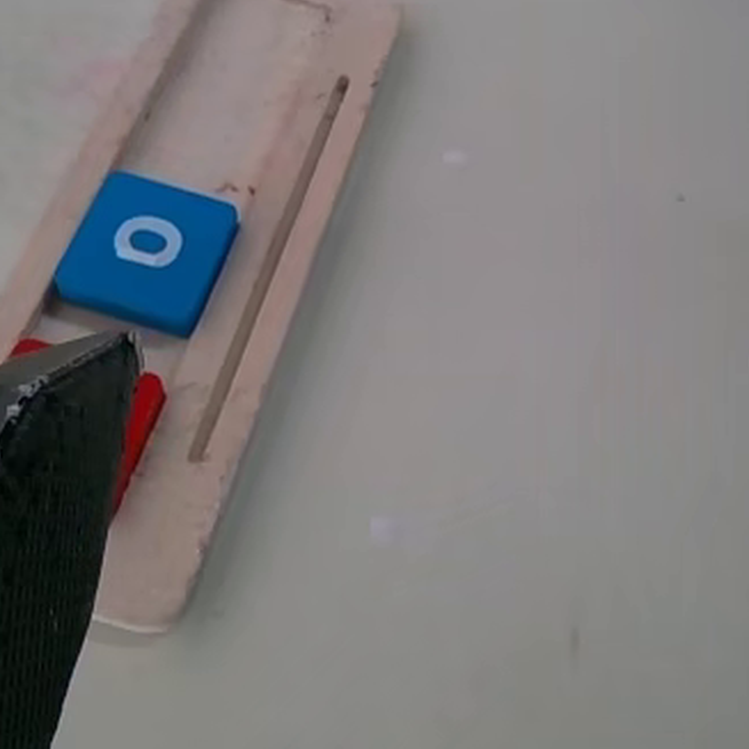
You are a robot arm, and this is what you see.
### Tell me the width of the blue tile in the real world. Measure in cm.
3.1

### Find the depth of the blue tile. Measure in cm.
19.5

